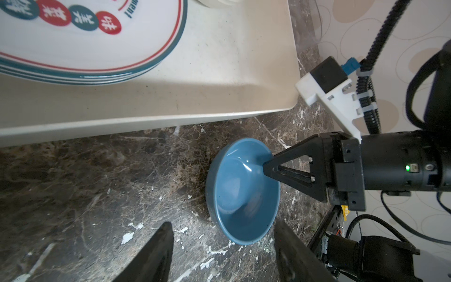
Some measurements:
Input: If you read the photo like a line of English text, does the plate near (79, 39) come after or before the middle?
Output: Before
Input: Turn this picture through a half turn: is the plate near (79, 39) then on the right or left of it?
Output: Right
